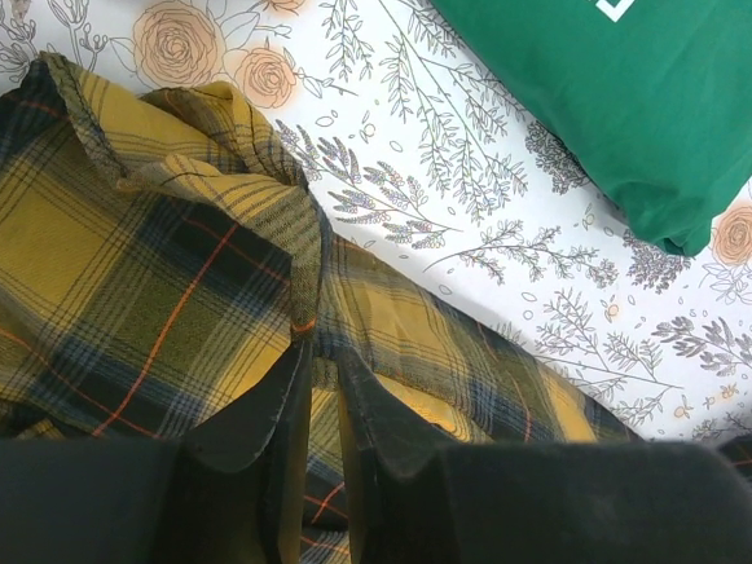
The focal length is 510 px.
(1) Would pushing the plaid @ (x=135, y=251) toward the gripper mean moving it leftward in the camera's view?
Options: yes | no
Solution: no
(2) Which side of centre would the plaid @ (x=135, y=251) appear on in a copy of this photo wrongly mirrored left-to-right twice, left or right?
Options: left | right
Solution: left
